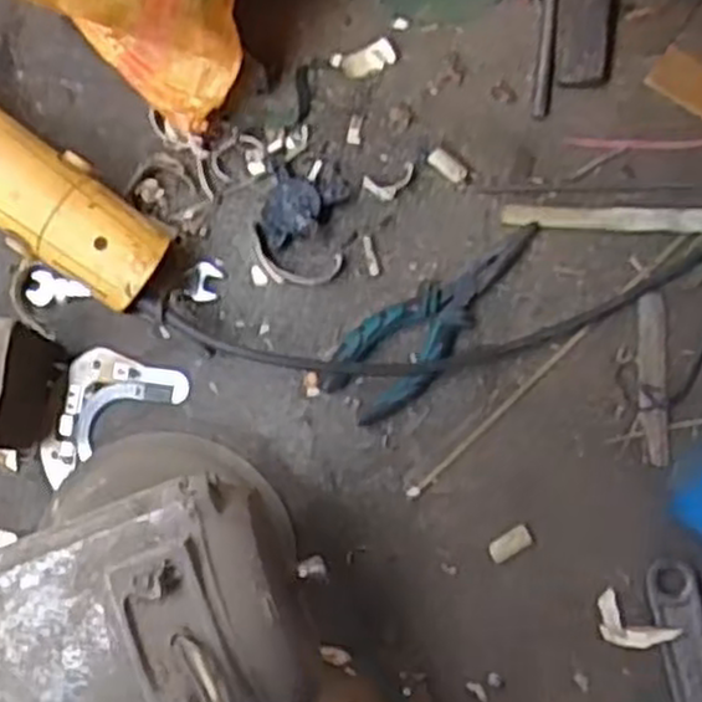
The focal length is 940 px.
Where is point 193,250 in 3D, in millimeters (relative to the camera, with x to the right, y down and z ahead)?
(-106, -67, 629)

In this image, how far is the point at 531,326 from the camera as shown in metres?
0.626

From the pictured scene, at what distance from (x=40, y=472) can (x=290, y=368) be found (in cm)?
18.5

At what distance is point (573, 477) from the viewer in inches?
24.11

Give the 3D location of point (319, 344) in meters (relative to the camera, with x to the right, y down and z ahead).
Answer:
(-0.021, -0.004, 0.627)

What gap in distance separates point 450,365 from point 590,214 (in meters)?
0.132

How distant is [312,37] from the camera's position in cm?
65.3

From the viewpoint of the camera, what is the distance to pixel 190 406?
62.4cm

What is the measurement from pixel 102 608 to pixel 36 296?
27.6 cm

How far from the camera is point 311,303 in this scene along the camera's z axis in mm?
629

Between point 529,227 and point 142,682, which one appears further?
point 529,227

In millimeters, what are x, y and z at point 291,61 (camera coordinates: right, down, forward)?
(-41, -192, 650)

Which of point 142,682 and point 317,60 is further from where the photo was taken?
point 317,60

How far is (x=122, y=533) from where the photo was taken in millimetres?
450

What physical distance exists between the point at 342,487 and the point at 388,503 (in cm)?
3.1

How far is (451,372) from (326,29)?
245 mm

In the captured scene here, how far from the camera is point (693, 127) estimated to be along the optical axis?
0.644 m

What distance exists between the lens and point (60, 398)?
2.042 ft

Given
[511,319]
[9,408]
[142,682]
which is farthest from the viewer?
[511,319]

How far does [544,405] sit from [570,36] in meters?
0.235

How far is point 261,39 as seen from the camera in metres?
0.651

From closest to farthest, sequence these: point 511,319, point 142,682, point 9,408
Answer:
point 142,682 < point 9,408 < point 511,319

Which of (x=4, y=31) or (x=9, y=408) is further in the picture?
(x=4, y=31)
